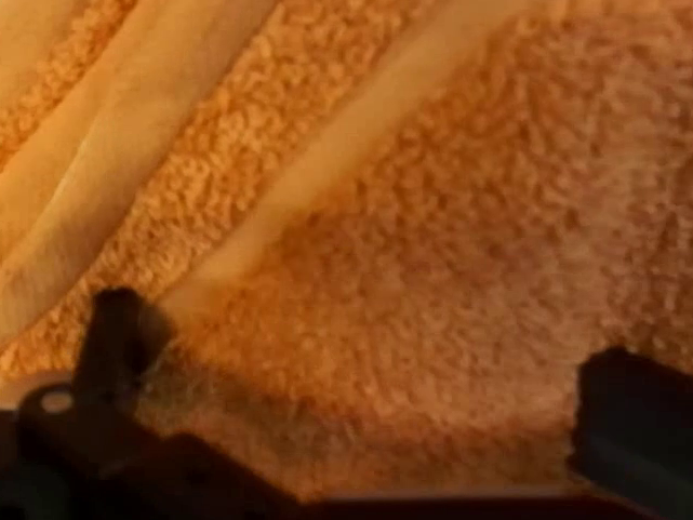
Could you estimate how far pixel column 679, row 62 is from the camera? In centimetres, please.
12.8 cm
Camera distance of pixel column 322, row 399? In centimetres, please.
15.4 cm
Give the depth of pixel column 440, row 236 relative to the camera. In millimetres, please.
141 mm
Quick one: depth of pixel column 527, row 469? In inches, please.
6.1 in
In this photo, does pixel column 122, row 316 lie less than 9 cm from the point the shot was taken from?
No
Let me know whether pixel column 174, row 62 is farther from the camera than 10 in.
No
